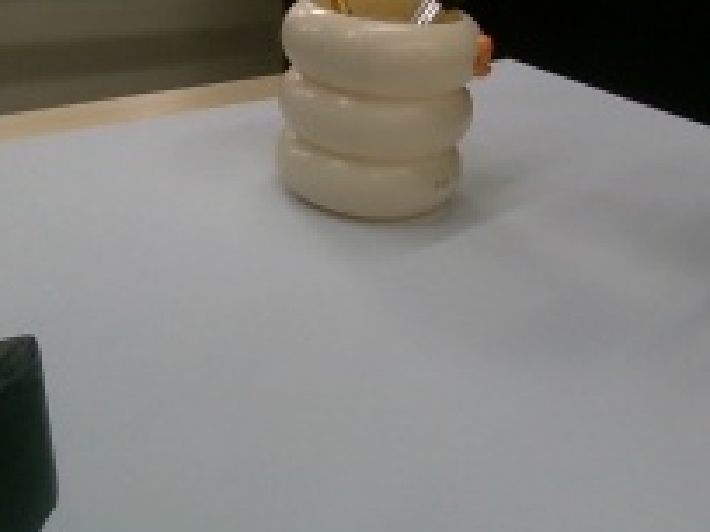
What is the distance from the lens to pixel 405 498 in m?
0.231

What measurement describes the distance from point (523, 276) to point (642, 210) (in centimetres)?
12.9

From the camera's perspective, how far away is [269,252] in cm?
35.9

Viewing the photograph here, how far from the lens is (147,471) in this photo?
228 mm

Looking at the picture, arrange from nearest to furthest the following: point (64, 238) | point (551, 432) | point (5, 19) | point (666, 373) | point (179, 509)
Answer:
1. point (179, 509)
2. point (551, 432)
3. point (666, 373)
4. point (64, 238)
5. point (5, 19)

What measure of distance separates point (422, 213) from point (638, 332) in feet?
0.434

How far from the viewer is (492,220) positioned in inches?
16.43

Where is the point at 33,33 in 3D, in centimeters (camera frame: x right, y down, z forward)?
(-64.6, -46.6, 152.4)

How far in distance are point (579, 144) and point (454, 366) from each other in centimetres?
30.5

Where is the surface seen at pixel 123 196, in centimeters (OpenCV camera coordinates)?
(-12.1, -3.6, 39.4)

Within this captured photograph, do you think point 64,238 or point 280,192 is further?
point 280,192

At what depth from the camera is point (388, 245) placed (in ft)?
1.245

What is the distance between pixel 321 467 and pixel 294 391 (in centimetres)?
3.9

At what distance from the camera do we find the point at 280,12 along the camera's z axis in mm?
1939

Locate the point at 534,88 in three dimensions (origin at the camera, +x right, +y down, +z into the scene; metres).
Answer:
(0.153, -0.151, 0.661)

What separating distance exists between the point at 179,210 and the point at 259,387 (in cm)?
14.9

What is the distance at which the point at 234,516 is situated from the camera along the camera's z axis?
21.7 centimetres

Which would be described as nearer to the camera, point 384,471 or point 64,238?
point 384,471

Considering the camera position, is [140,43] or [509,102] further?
[140,43]

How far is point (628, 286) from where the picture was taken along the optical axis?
36.8 centimetres

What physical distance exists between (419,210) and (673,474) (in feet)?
0.628

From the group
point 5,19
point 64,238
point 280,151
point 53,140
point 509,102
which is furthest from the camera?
point 5,19

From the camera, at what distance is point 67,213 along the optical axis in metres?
0.371
